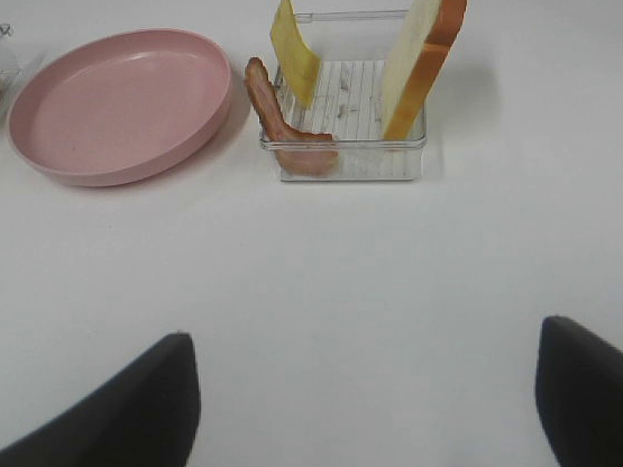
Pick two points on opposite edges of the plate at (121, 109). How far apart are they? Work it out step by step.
Actual size ~ 20.0 cm
Edges: (13, 145), (230, 72)
Size in pixels = sqrt((230 - 13)**2 + (145 - 72)**2) = 229 px
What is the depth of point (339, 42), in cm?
57.6
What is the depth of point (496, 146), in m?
0.49
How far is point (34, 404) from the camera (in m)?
0.37
